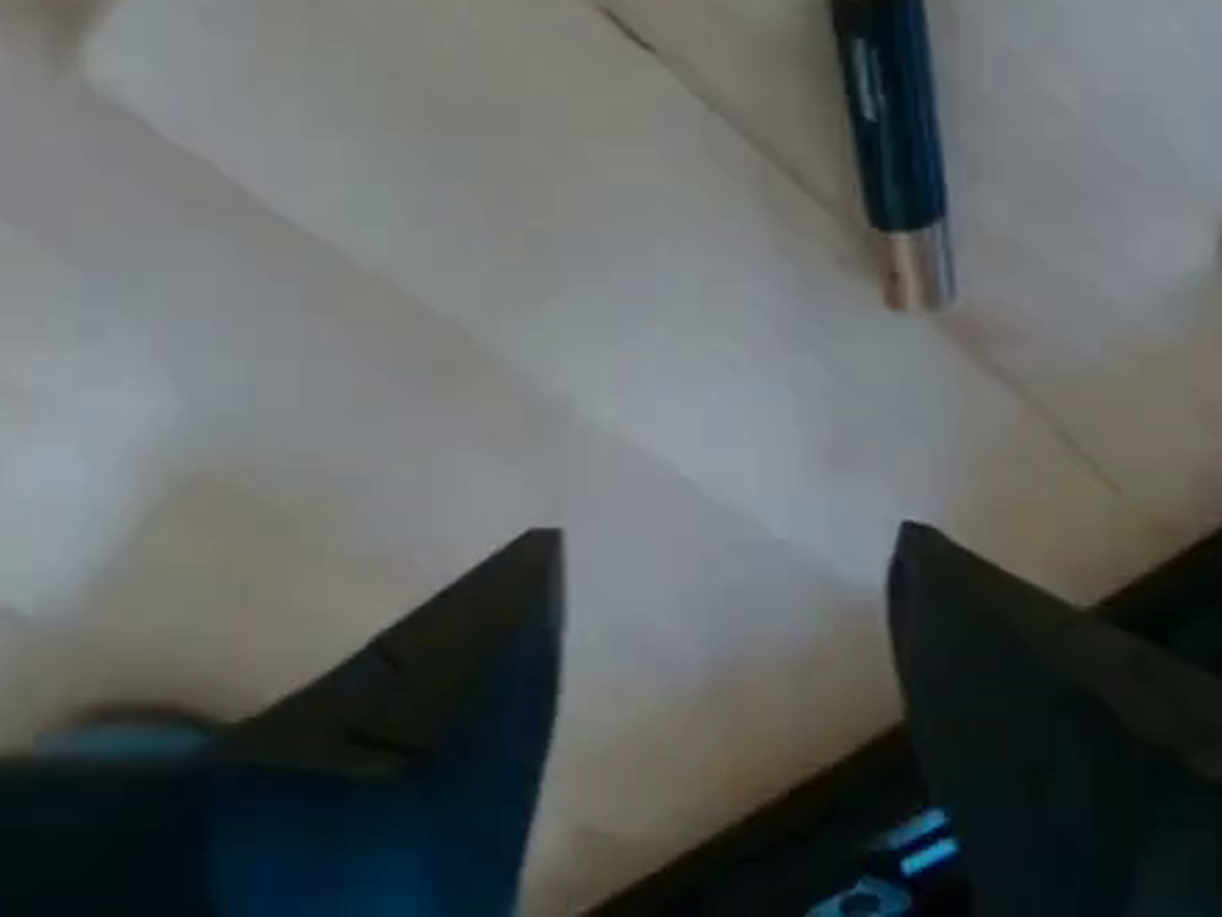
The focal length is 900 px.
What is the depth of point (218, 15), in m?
0.11
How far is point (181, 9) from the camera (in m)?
0.11
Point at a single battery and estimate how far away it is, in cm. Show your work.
Position in the image: (892, 134)
Edge pixels: (853, 143), (936, 133)
Size in pixels = sqrt((936 - 853)^2 + (143 - 133)^2) = 84 px
Actual size ≈ 1.1 cm
Distance = focal length * actual size / size in pixels = 900 * 1.1 / 84 = 11.8 cm
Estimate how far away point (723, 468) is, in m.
0.17
